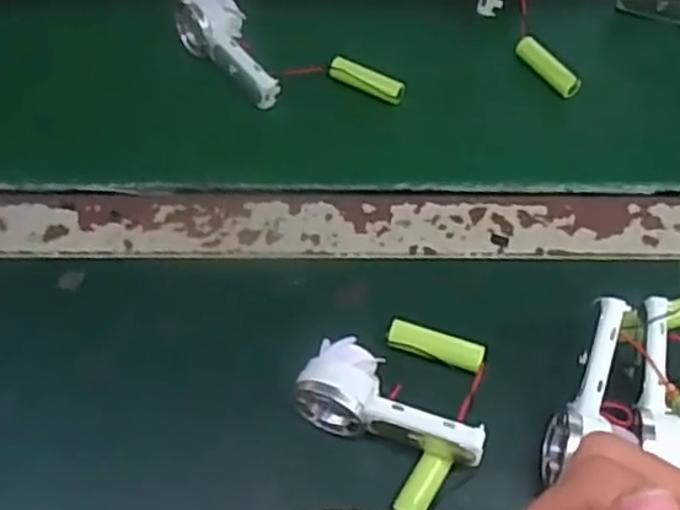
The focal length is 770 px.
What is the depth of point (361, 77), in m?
0.504
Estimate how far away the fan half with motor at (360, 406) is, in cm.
37.2
